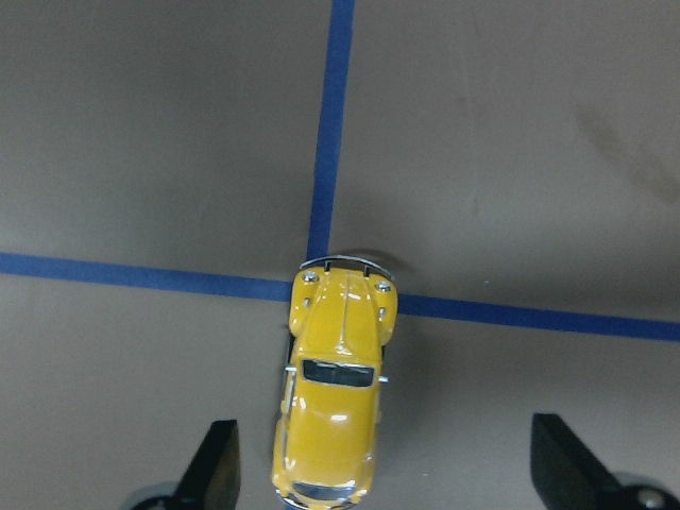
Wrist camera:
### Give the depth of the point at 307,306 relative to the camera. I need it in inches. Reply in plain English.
Looking through the camera, the point at 307,306 is about 8.1 inches away.

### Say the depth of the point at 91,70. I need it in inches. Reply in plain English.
Judging by eye, the point at 91,70 is 8.4 inches from the camera.

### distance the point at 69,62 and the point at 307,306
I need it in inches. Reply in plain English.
distance from the point at 69,62 to the point at 307,306 is roughly 5.8 inches

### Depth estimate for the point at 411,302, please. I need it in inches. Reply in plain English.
The distance from the camera to the point at 411,302 comes out to 9.0 inches.

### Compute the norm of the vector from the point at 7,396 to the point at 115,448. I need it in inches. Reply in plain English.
The point at 7,396 and the point at 115,448 are 2.2 inches apart.

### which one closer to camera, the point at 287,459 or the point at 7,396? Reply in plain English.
Of the point at 7,396 and the point at 287,459, the one nearer the lens is the point at 287,459.

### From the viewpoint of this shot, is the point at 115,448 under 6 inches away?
No.

